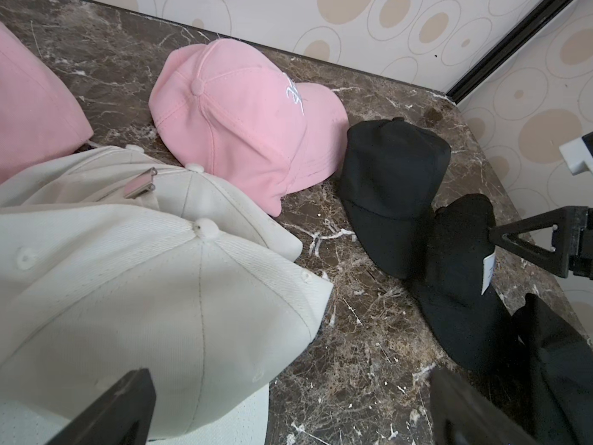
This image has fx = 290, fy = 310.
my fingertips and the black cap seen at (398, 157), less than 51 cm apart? Yes.
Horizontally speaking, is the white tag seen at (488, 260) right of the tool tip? Yes.
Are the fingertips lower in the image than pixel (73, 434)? No.
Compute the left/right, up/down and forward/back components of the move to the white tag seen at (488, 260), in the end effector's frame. 23.6 cm right / 10.2 cm down / 21.8 cm forward.
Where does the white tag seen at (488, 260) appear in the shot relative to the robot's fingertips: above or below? Above.
